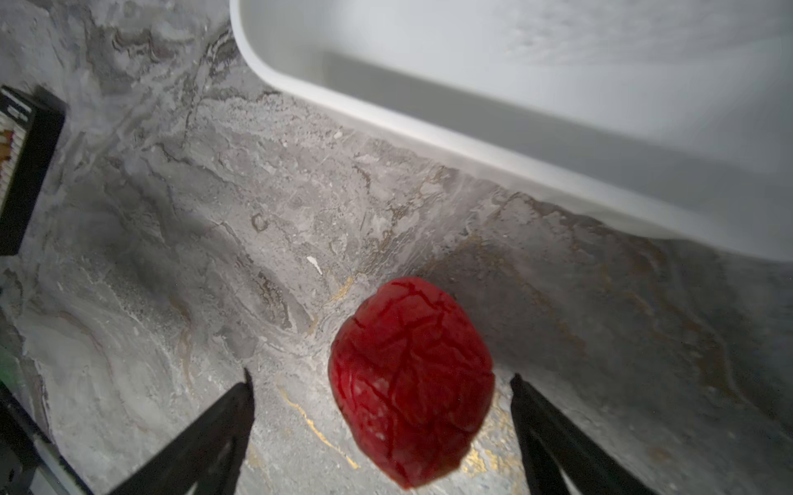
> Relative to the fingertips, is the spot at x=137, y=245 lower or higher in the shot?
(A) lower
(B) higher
B
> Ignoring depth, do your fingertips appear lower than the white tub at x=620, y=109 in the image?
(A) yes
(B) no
A
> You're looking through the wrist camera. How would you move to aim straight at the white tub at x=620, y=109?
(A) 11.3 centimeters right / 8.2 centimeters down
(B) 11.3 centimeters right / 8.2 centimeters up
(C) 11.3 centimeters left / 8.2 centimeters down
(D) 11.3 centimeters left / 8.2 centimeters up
B
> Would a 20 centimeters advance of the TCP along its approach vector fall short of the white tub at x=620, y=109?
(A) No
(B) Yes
A
